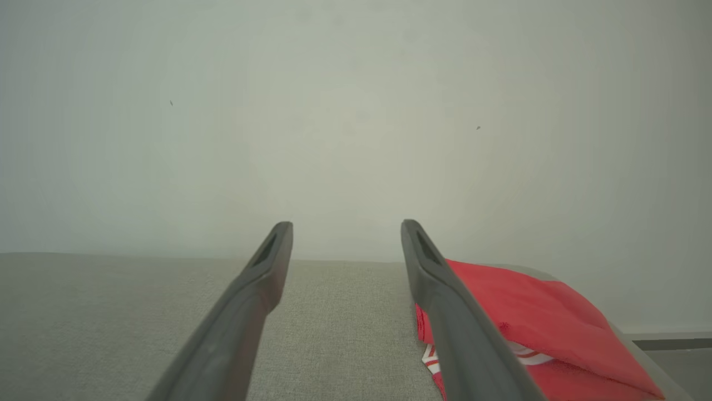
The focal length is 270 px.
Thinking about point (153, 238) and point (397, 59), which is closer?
point (397, 59)

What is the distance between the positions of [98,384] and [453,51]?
61.7cm

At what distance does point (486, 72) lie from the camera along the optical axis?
18.15 inches

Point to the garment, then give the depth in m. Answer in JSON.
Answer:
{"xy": [528, 312], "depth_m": 0.268}

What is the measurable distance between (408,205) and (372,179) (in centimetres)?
9.2

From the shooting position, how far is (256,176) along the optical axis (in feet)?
1.81

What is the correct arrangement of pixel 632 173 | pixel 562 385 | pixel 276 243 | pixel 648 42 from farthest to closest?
pixel 632 173, pixel 648 42, pixel 562 385, pixel 276 243

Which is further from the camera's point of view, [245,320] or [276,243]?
[276,243]

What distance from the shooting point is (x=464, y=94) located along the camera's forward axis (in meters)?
0.48

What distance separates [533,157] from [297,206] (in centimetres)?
46.8

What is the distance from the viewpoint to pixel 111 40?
0.48m

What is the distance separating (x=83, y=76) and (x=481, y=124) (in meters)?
0.78

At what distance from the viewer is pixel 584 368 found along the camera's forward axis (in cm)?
23.1

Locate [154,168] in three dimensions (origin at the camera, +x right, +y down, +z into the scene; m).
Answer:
(-0.429, -0.112, 0.561)

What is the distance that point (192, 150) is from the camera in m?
0.54

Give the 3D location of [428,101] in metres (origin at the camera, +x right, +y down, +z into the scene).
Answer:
(0.126, -0.214, 0.484)

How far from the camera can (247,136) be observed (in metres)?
0.53

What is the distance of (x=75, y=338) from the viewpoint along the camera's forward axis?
25.2 cm
